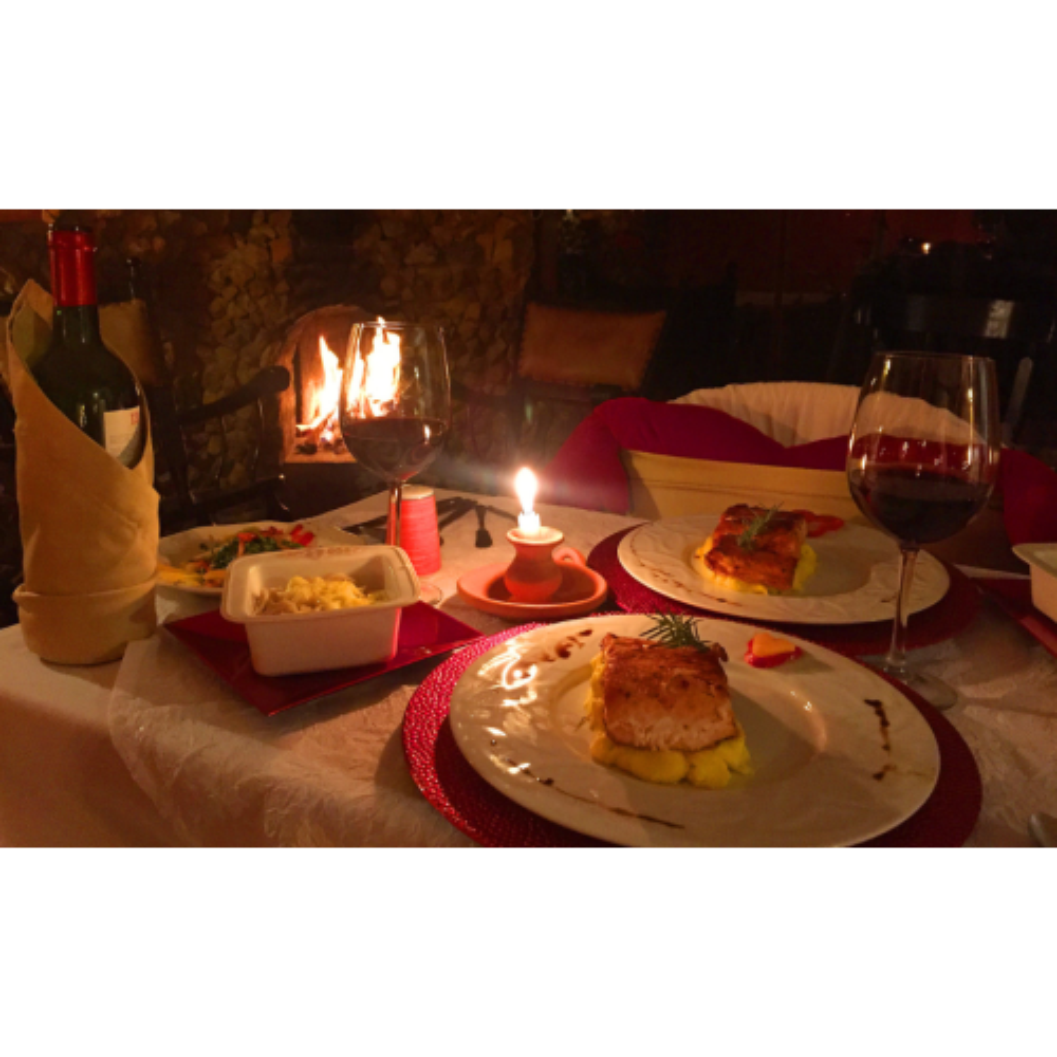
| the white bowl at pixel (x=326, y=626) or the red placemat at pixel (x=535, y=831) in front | red placemat |
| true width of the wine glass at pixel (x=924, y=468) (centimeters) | 10 |
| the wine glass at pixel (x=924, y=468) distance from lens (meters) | 0.89 |
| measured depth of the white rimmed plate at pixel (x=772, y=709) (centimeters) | 84 |
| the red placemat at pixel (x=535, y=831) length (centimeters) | 34 |
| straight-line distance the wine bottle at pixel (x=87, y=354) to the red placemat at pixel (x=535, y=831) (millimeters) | 470 |
